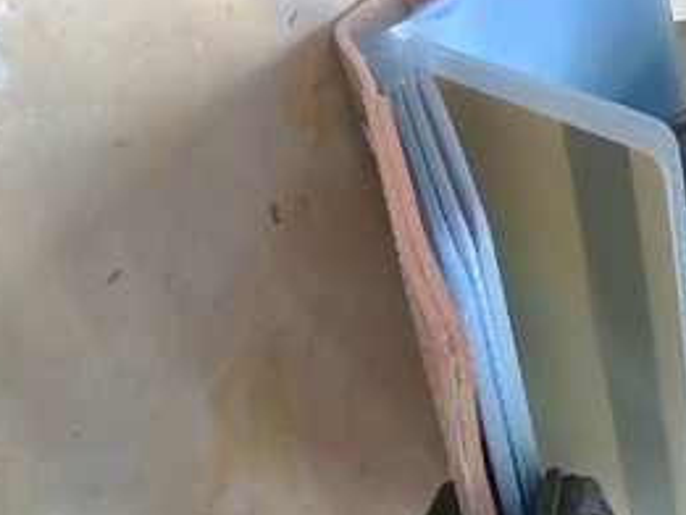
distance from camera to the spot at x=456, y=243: 12.4 centimetres
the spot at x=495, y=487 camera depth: 12.2 centimetres
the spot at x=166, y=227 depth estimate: 15.7 centimetres
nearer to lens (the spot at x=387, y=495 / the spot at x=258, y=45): the spot at x=258, y=45
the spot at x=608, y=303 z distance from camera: 14.2 centimetres
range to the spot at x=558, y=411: 15.1 centimetres
